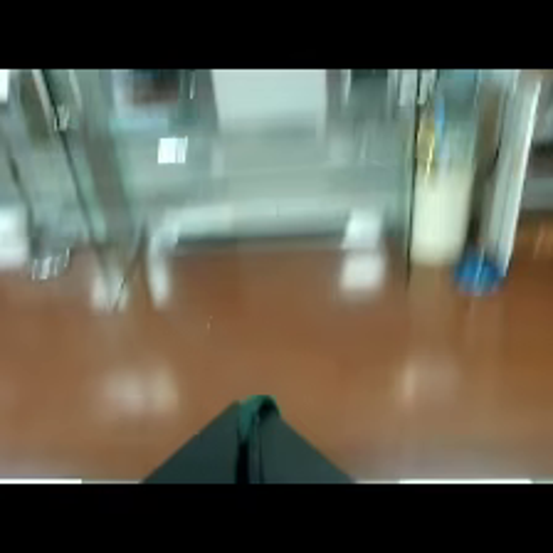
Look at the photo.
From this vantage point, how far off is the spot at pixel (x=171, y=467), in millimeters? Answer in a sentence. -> The estimated depth of the spot at pixel (x=171, y=467) from the camera is 139mm.
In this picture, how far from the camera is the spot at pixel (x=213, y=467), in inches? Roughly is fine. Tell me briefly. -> The spot at pixel (x=213, y=467) is at a depth of 5in.
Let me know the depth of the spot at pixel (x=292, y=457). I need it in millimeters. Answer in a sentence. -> From the viewpoint of this photo, the spot at pixel (x=292, y=457) is 147mm away.
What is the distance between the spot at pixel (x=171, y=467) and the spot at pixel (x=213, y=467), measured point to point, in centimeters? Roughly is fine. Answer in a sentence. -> Measured in 3D, the distance from the spot at pixel (x=171, y=467) to the spot at pixel (x=213, y=467) is 1cm.
